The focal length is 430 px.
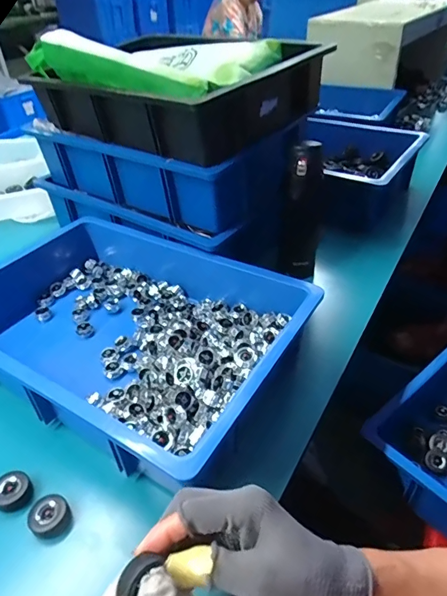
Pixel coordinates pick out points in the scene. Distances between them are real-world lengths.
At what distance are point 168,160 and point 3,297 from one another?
0.325 m

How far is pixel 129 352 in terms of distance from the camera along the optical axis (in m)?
0.576

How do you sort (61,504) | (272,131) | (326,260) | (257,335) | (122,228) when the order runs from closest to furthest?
(61,504) → (257,335) → (272,131) → (122,228) → (326,260)

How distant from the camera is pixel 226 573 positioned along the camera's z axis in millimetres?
287

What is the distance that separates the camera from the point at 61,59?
0.612m

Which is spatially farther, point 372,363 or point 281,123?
point 372,363

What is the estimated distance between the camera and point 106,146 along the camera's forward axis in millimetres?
650

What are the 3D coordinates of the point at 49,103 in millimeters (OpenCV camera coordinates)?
(-293, -328, 719)

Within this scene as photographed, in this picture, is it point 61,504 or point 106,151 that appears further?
point 106,151

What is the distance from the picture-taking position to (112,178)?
0.701 metres

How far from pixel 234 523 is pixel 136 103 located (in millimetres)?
493

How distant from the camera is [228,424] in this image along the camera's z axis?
0.402 metres

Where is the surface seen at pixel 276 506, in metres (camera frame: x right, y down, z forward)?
(0.040, 0.157, 0.322)

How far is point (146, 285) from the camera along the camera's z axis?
27.06 inches

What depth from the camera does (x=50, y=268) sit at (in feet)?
2.326

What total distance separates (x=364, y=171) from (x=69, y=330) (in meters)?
0.690

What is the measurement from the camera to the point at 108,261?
776 millimetres

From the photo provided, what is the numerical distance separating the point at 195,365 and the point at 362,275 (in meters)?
0.470

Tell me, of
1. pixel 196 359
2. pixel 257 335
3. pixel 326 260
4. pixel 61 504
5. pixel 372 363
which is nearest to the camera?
pixel 61 504

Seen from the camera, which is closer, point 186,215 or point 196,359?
point 196,359

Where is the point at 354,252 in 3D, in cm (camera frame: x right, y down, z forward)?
(25.5, -8.9, 83.1)

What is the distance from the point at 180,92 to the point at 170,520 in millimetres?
468

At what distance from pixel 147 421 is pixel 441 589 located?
29.0 cm
